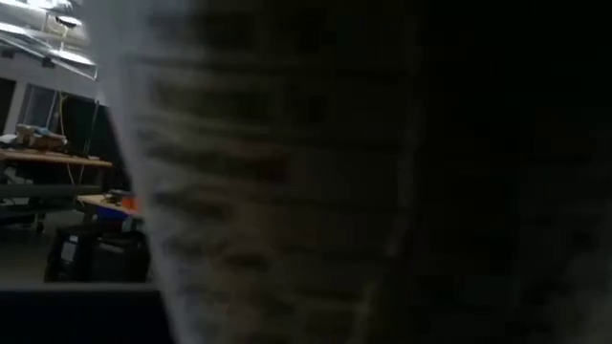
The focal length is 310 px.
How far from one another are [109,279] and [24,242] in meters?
1.41

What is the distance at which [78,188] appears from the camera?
3264 millimetres

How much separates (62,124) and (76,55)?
1.12m

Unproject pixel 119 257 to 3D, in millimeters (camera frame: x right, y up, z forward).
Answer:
(-1556, -682, 2527)

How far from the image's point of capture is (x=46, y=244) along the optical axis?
10.502ft

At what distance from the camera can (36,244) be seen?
316.2cm

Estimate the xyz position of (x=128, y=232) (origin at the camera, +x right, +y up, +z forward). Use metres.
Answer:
(-1.642, -0.530, 2.813)

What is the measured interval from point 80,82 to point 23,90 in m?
0.66

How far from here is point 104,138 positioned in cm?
418.0

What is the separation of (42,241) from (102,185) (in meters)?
0.85

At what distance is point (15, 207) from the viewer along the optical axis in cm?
296.2

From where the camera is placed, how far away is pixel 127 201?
286.5 cm

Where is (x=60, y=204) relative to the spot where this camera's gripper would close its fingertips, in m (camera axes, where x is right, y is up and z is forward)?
(-2.569, -0.293, 3.059)

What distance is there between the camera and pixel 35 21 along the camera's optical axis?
4197mm

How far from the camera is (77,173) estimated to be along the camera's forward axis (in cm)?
343.7

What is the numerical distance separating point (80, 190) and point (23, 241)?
735 mm

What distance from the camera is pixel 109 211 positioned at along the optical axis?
9.673 ft

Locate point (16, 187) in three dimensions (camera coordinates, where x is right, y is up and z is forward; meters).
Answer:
(-2.738, -0.122, 2.880)

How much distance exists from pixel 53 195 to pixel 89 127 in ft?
4.57
